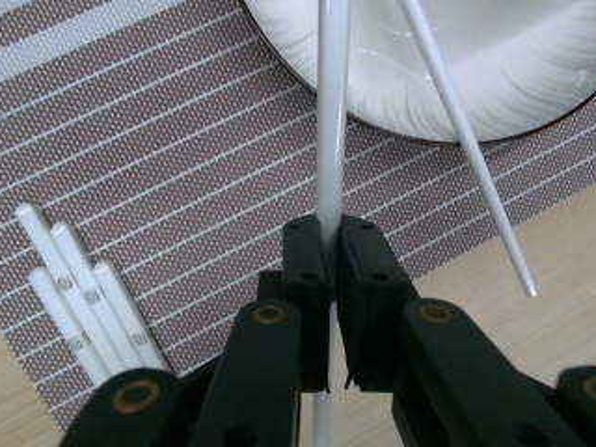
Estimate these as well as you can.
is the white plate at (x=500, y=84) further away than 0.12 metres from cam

yes

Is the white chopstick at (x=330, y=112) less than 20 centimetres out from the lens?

yes

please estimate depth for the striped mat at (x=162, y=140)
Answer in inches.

6.6

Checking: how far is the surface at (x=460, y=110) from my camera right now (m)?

0.145

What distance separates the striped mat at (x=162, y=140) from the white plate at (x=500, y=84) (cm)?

14.6

